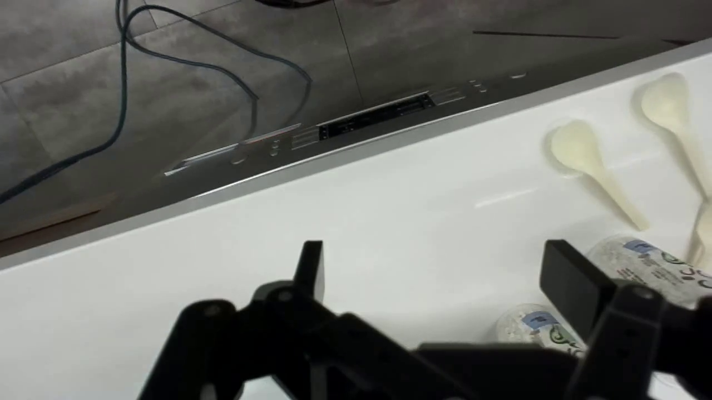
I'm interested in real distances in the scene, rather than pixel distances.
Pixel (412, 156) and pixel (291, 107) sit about 91.6 centimeters from each other.
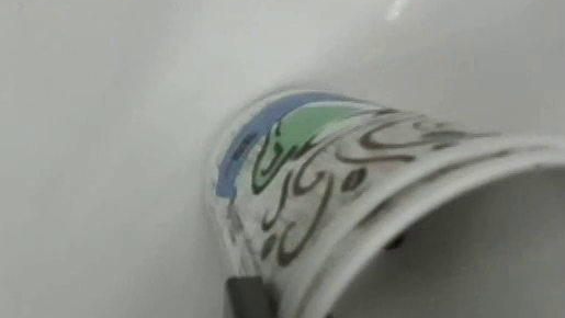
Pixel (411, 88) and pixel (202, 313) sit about 10.3 centimeters from each other.
